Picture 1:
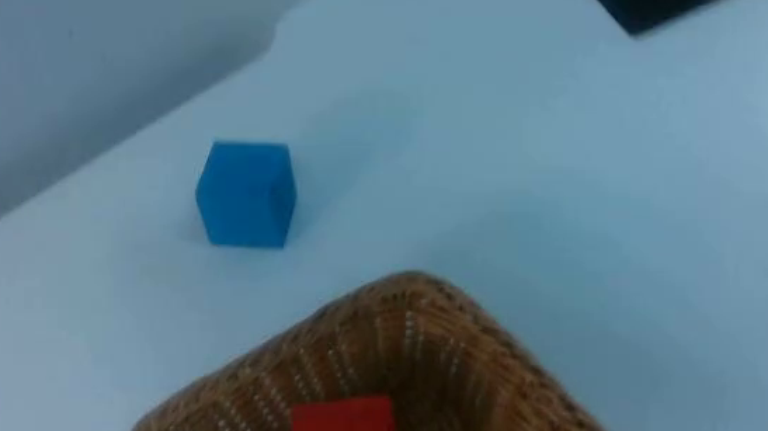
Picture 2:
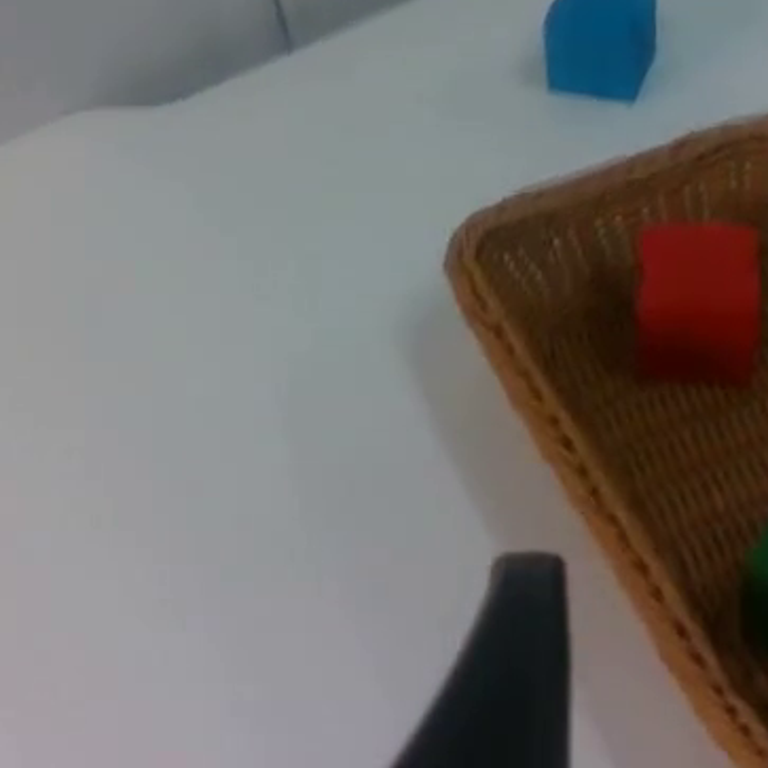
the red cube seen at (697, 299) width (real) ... 50 millimeters.
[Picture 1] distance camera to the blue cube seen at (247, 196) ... 540 millimeters.
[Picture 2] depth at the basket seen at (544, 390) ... 496 millimeters.
